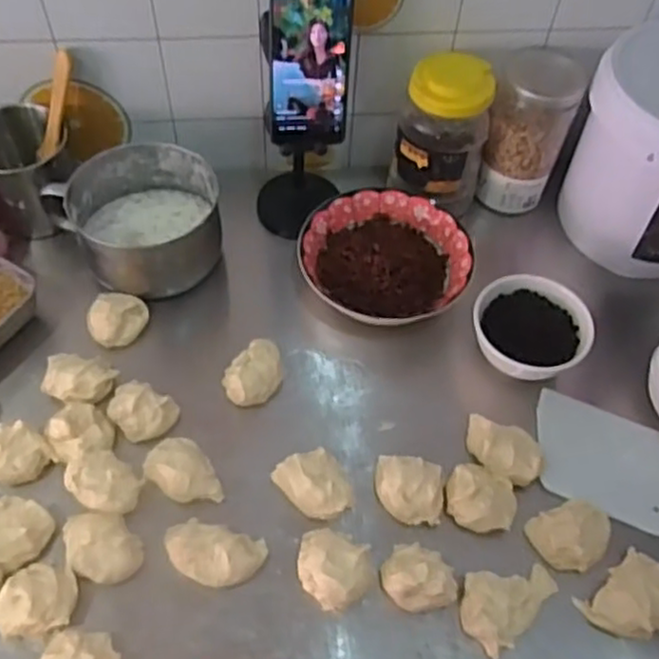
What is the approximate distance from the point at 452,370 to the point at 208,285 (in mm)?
284

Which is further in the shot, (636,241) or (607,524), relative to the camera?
(636,241)

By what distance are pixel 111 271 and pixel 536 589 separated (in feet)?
1.604

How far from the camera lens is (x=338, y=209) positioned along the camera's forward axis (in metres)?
0.773

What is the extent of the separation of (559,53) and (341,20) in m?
0.250

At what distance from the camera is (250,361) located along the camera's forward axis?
0.669m

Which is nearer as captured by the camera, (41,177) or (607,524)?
(607,524)

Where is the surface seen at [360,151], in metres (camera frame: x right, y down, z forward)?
(0.038, -0.219, 0.865)

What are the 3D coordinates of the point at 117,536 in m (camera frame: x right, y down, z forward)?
(-0.169, 0.165, 0.562)

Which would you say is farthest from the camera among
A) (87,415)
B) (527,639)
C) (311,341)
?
(311,341)

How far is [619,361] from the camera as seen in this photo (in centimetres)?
86.8

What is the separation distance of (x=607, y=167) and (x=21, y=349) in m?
0.630

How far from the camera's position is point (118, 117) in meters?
0.785

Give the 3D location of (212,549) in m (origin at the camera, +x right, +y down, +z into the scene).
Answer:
(-0.093, 0.175, 0.560)

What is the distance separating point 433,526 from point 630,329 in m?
0.407

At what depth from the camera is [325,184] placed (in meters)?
0.852

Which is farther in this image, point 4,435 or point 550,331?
point 550,331

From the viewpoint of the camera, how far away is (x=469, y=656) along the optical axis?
55.5cm

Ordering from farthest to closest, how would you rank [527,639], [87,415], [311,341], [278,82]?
[311,341] → [278,82] → [87,415] → [527,639]

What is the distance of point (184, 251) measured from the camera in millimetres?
705

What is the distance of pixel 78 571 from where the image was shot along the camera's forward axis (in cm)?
55.5

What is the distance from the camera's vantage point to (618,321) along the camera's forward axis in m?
0.854

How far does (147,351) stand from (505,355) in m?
0.366
